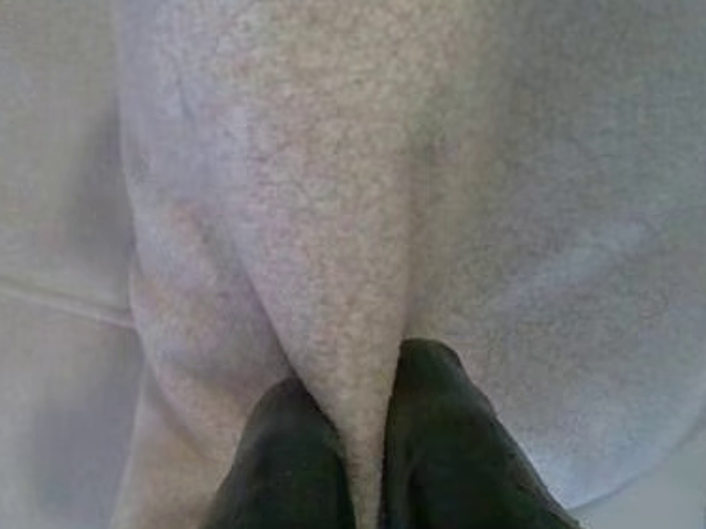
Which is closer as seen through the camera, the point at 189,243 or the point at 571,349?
the point at 189,243

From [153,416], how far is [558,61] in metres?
0.078

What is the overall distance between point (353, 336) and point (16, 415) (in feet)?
0.862

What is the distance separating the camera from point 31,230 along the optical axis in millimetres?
284

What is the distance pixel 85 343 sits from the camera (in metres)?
0.280

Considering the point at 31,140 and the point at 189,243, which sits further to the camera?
the point at 31,140

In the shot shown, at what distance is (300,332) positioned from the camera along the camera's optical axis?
0.248ft

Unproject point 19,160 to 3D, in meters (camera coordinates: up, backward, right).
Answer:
(0.039, -0.283, -0.128)

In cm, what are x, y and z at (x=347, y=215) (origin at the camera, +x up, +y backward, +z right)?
(0.4, -7.4, -0.1)

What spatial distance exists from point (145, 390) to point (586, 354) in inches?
2.76

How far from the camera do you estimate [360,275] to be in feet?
0.246

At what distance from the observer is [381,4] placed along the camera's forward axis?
7.5cm

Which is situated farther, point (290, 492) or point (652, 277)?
point (652, 277)

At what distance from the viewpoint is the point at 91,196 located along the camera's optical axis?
27.3cm

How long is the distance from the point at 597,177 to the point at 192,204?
0.055m

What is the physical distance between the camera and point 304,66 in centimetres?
7.2

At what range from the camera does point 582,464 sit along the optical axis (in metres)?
0.131
